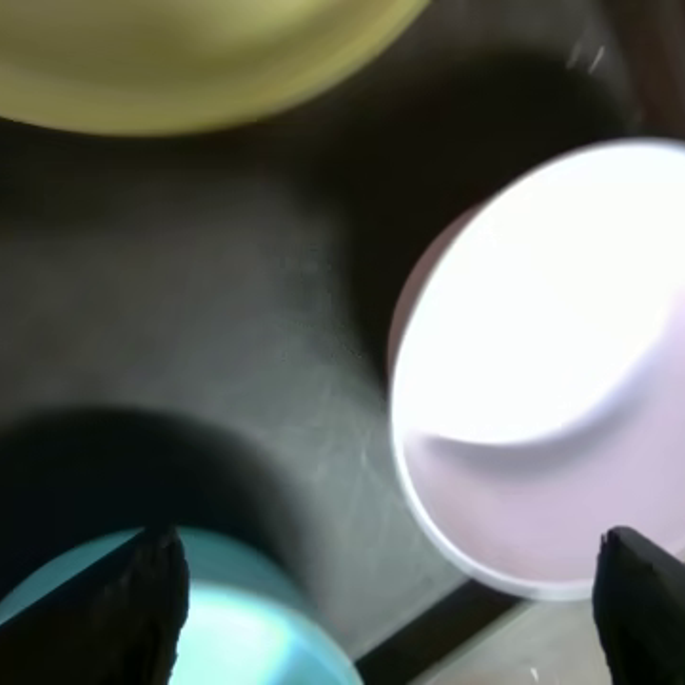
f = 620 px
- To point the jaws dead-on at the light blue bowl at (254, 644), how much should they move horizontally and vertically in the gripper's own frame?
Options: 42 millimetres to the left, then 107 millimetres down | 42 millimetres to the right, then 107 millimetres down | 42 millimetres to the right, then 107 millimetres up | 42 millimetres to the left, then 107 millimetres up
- 42 millimetres to the left, then 107 millimetres down
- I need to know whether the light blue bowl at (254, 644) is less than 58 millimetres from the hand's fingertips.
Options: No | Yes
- No
